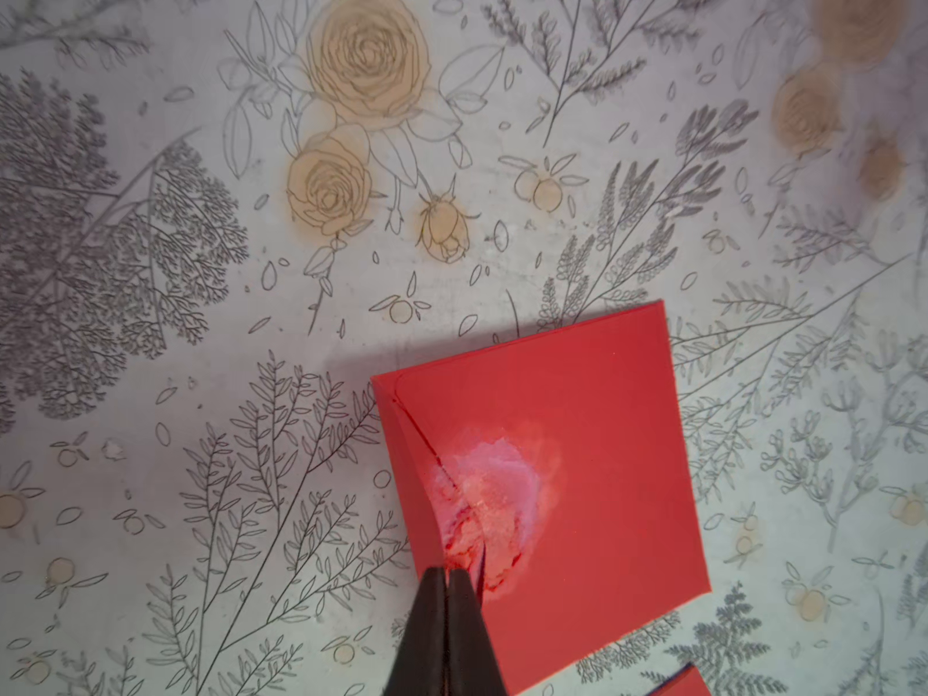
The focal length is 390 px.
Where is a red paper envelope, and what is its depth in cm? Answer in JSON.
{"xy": [537, 453], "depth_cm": 12.3}
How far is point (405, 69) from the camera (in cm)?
12.3
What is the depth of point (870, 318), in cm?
15.1
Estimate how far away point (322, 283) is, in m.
0.13
